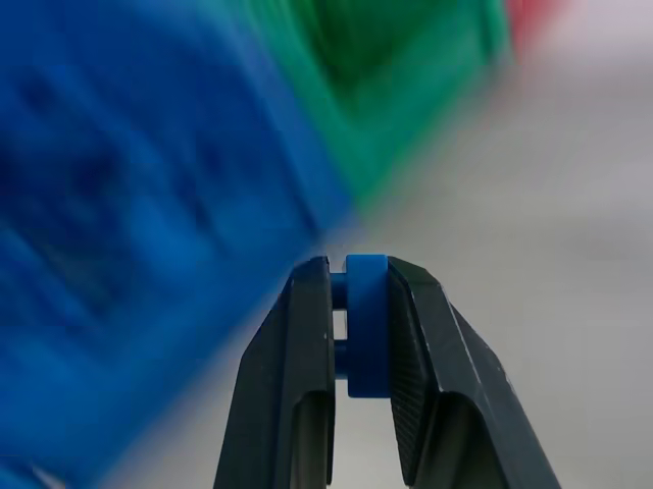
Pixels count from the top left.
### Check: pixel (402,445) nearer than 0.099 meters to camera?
yes

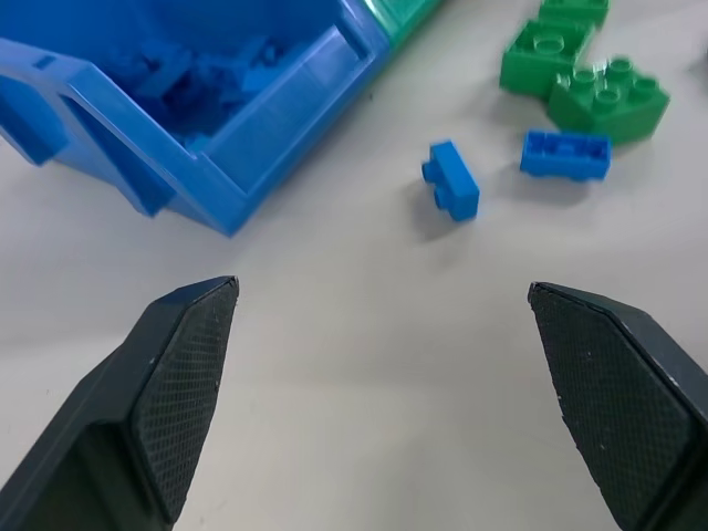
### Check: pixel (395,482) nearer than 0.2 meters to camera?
yes

